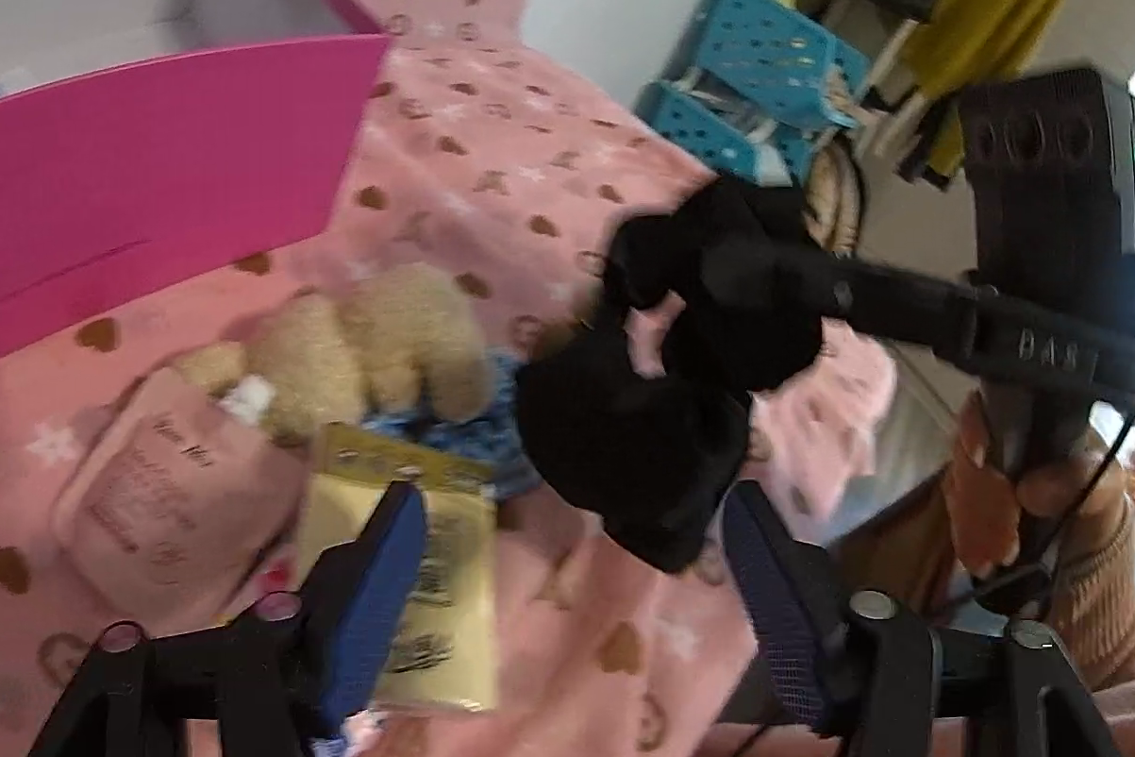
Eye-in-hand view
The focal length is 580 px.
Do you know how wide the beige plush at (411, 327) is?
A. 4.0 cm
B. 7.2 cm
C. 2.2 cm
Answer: A
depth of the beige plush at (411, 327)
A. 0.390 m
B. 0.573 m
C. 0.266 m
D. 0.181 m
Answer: D
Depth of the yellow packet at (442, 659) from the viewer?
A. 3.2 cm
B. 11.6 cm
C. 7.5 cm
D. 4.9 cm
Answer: B
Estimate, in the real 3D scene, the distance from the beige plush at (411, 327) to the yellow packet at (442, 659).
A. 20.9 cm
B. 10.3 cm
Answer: B
